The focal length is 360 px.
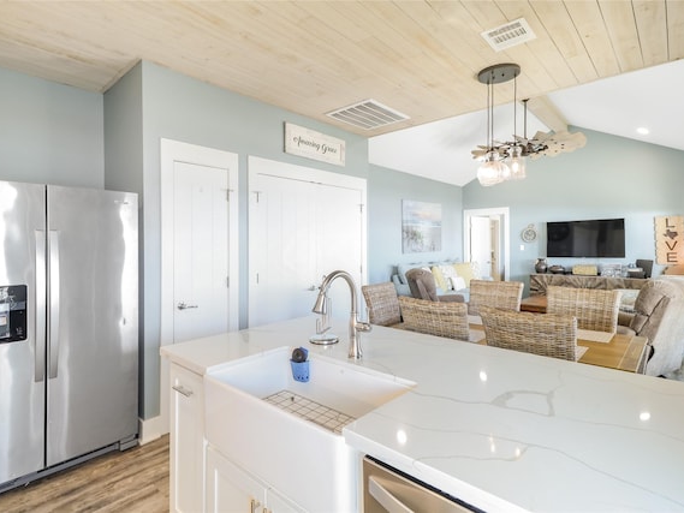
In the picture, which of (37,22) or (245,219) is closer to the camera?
(37,22)

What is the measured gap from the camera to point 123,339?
245 cm

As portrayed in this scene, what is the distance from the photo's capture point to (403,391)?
1.27 metres

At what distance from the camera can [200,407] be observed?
144cm

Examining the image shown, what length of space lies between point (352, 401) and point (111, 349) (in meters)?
1.84

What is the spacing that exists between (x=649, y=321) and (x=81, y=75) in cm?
489

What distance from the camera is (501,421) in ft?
3.17

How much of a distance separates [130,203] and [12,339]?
103 centimetres

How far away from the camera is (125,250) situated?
245 centimetres

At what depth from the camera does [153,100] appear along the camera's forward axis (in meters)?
2.59

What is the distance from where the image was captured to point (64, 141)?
2874mm

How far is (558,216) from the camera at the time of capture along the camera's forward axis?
732cm

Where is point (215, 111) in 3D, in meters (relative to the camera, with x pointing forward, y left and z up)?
(2.97, 1.04, 1.20)

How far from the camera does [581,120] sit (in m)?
6.56

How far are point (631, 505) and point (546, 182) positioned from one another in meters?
7.90

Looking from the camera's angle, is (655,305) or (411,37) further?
(655,305)

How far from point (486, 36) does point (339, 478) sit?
2543 mm

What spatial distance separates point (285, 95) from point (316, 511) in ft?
10.1

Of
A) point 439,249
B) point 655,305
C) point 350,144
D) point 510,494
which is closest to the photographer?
point 510,494

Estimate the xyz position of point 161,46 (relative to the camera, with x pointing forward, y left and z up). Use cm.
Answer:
(237, 119, 138)

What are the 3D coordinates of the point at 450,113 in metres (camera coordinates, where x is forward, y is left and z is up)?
(3.70, -1.09, 1.45)

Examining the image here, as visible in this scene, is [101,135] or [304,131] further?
[304,131]

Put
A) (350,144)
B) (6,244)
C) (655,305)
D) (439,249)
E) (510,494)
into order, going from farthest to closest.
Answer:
(439,249)
(350,144)
(655,305)
(6,244)
(510,494)
